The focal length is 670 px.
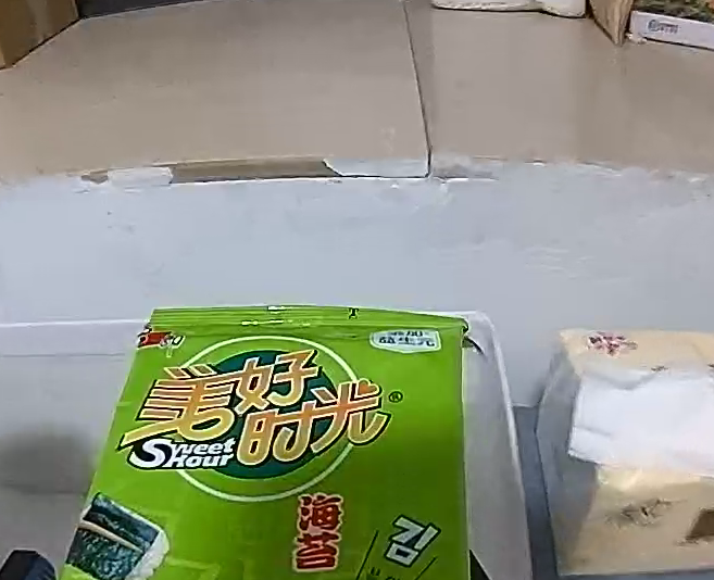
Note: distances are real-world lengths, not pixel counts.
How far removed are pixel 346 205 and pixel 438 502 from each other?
264 millimetres

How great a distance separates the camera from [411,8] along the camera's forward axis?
662mm

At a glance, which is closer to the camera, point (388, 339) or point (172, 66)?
point (388, 339)

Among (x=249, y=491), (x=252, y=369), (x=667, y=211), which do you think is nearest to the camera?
(x=249, y=491)

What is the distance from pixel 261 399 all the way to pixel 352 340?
2.5 centimetres

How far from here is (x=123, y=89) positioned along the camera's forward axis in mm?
498

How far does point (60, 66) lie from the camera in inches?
23.41

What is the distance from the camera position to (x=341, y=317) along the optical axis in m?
0.151

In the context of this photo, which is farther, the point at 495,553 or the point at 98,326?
the point at 98,326

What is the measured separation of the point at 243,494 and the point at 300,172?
263mm

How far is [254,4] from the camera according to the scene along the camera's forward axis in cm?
72.5

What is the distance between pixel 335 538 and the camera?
105 millimetres

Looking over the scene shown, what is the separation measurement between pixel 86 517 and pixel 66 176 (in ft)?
1.002

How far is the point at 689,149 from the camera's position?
369 mm

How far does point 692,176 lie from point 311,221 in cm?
21.9

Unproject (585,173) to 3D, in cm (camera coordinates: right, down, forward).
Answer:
(12.4, -6.5, 34.4)

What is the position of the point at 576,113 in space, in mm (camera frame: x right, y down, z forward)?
(144, -116, 408)

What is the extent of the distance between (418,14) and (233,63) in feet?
0.717

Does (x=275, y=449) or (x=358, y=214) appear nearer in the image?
(x=275, y=449)

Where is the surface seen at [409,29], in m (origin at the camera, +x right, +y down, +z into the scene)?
(0.055, -0.239, 0.584)

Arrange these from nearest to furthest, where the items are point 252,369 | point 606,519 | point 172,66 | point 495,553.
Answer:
point 252,369
point 495,553
point 606,519
point 172,66

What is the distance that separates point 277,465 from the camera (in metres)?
0.118

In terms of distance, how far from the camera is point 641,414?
243 millimetres
